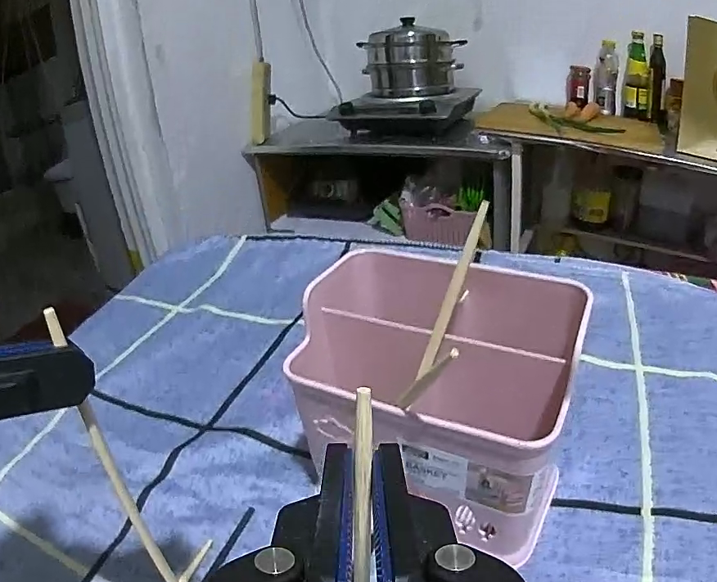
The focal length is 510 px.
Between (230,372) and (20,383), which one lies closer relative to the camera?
(20,383)

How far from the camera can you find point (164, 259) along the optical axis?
675 millimetres

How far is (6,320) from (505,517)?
2662 mm

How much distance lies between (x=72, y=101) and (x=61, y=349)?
6.412ft

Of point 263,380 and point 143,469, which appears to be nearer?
point 143,469

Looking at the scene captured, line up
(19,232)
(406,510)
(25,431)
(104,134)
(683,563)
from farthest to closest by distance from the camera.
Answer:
(19,232), (104,134), (25,431), (683,563), (406,510)

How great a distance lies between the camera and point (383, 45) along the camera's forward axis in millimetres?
1226

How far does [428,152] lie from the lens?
3.748ft

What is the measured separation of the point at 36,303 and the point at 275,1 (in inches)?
74.08

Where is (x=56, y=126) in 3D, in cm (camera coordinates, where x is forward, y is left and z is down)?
(266.6, 190.4, -108.5)

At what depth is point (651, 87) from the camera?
116.2 cm

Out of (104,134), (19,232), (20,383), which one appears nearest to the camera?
(20,383)

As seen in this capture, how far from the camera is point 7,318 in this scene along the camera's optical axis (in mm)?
2129

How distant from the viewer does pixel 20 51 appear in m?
2.258

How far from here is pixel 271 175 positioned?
4.815 ft

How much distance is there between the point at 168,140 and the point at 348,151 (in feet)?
1.489

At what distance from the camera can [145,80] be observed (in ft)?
3.541

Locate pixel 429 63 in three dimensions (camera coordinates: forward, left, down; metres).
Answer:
(1.222, -0.184, -0.600)

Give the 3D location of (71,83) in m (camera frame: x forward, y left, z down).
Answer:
(2.401, 1.643, -1.235)

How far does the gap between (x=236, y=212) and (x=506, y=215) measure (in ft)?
2.441

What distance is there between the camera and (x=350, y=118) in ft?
4.062

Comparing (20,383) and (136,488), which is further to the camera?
(136,488)

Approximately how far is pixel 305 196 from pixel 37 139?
248.5 centimetres
